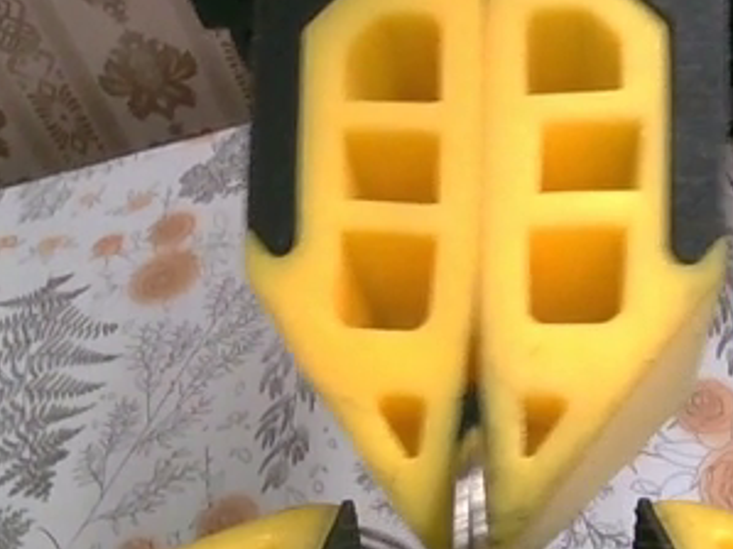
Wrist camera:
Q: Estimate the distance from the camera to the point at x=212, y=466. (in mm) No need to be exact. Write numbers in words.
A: Four hundred thirty-eight millimetres.
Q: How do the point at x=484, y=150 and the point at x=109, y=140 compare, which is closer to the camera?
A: The point at x=484, y=150.
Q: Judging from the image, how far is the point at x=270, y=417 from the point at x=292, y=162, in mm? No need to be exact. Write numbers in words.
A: Three hundred fifty-four millimetres.
